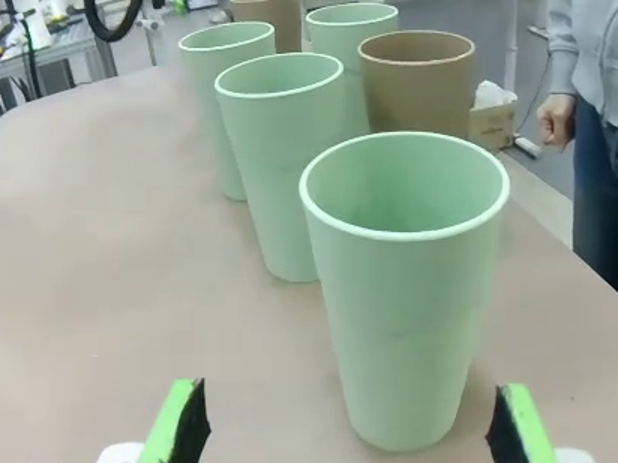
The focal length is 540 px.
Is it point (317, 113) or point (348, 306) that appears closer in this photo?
point (348, 306)

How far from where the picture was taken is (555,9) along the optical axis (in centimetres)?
71.7

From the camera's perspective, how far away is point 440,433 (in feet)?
0.917

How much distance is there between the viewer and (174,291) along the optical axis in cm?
43.0

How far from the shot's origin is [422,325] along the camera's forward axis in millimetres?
214

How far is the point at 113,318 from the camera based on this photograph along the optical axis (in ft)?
1.351

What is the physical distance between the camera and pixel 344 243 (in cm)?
20.1

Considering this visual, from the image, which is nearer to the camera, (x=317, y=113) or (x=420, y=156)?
(x=420, y=156)

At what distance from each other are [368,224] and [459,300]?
7.6 cm

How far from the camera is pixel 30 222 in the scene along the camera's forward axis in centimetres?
55.2

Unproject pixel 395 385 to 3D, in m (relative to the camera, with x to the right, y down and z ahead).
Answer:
(0.041, 0.073, 0.244)

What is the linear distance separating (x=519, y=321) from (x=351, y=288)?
20.0 cm

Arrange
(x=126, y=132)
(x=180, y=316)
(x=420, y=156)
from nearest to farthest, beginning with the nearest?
1. (x=420, y=156)
2. (x=180, y=316)
3. (x=126, y=132)

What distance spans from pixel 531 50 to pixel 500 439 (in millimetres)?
4287

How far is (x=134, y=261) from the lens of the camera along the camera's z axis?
1.542 ft

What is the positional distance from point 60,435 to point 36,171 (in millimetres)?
454

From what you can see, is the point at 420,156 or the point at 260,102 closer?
the point at 420,156

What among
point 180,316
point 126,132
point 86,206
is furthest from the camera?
point 126,132

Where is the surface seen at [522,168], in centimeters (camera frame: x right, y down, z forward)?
(97.9, -28.8, 231.7)

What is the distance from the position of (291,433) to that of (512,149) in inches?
96.61

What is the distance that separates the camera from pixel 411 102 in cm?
36.3

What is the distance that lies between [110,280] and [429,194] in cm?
30.8

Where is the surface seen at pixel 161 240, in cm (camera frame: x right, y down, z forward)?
(-13.9, 0.9, 49.3)
